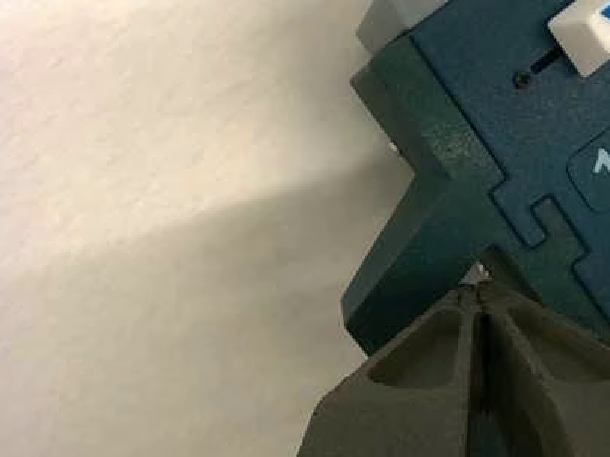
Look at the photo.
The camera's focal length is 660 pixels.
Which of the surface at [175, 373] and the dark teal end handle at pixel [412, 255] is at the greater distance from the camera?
The surface at [175, 373]

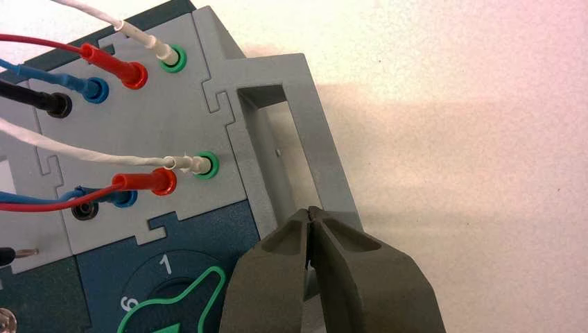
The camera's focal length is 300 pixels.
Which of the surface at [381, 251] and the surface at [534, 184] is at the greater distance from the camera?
The surface at [534, 184]

